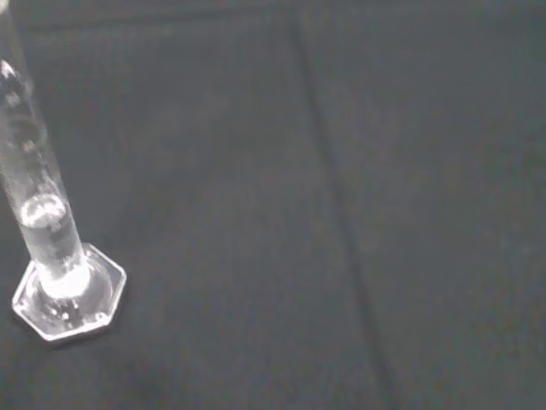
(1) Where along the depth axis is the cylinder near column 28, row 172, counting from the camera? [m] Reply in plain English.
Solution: 0.354 m, roughly.
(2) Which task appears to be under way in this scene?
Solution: The scene suggests handling or measuring liquid with a clear cylinder, although no action is plainly visible.
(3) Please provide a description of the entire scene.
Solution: A clear, narrow cylinder with a hexagonal base stands at the left side of the view and appears to hold a little clear liquid. It rests on a dark grey, cloth-like surface with visible creases. The rest of the surface is empty.
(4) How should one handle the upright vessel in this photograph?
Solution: It should be gripped gently around its tube and kept upright so that it neither tips over nor spills.
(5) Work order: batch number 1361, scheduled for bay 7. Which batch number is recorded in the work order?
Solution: The recorded batch number is 1361.
